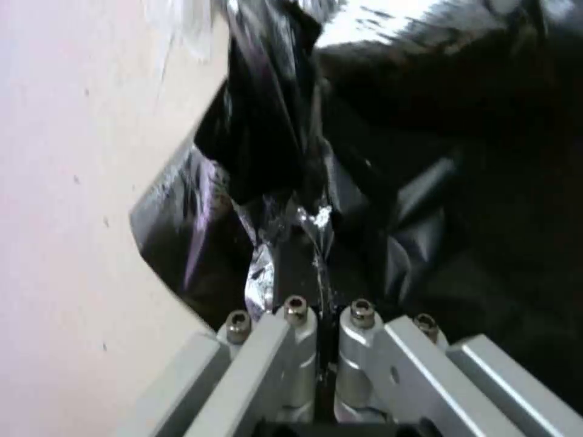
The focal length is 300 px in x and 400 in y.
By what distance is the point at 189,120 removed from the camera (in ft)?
0.665

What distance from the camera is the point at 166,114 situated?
0.212 m

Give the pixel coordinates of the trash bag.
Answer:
(274,146)

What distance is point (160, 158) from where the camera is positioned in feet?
0.718

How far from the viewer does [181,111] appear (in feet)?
0.672

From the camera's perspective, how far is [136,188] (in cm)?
23.5
